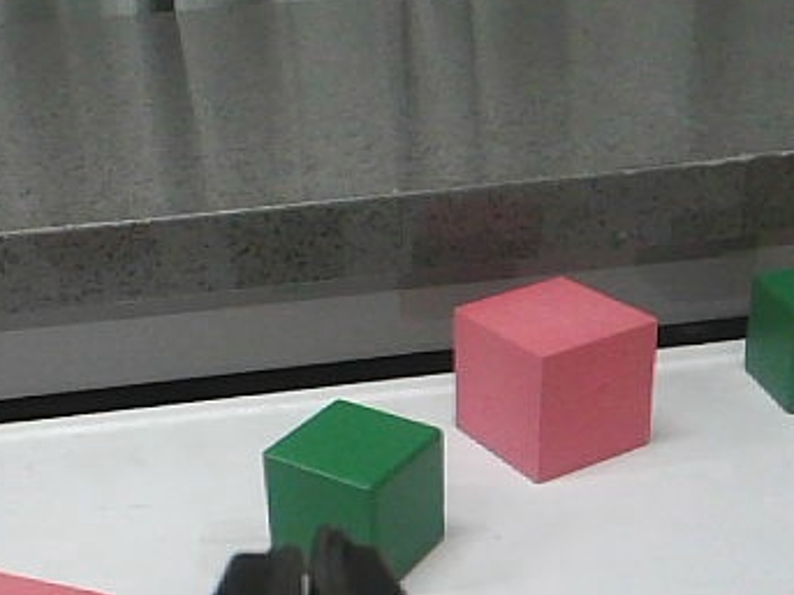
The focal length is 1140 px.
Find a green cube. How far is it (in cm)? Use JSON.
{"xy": [359, 471], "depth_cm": 39.9}
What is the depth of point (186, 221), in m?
0.51
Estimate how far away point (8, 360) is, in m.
0.54
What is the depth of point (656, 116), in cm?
60.3
